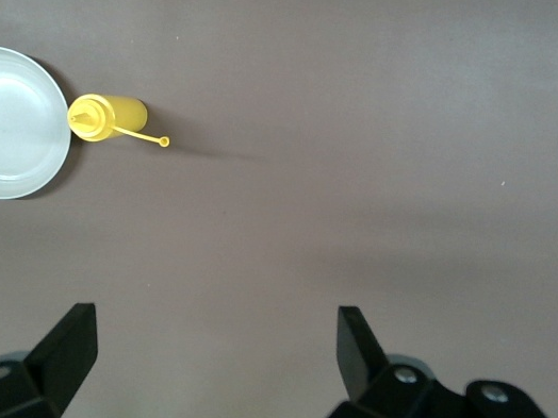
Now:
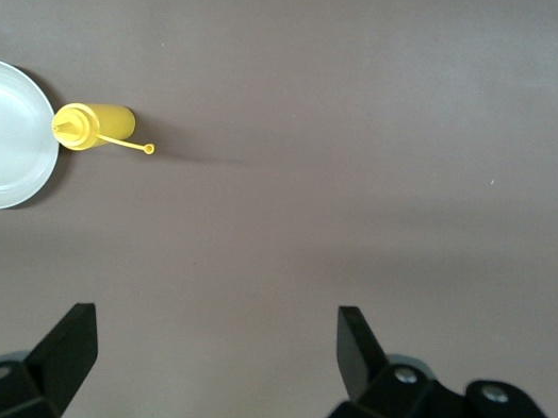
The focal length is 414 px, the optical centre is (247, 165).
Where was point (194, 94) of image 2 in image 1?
[207, 88]
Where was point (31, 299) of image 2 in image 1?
[38, 290]
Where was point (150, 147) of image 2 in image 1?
[165, 140]
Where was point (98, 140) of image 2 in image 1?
[113, 132]
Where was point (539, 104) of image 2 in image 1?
[552, 106]
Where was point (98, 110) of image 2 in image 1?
[113, 101]
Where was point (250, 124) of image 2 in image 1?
[263, 120]
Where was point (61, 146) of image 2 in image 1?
[74, 136]
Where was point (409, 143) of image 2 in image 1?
[421, 142]
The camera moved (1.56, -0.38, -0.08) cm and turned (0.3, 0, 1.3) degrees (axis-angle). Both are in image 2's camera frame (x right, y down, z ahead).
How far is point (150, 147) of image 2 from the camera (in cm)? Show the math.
In image 1: (165, 140)
Lens distortion: small
With the camera's turn undone = (165, 140) rotated by (-0.3, 0, -1.3) degrees = (165, 144)
Shift in x = 165 − 150 = 15 px
Pixels from centre = 165 − 247 = -82 px
Depth = (focal length × move right − pixels from centre × move ahead) ÷ shift = (414 × 1.56 − (-82) × (-0.08)) ÷ 15 = (645.84 − 6.56) ÷ 15 = 639.28 ÷ 15 = 42.6 cm
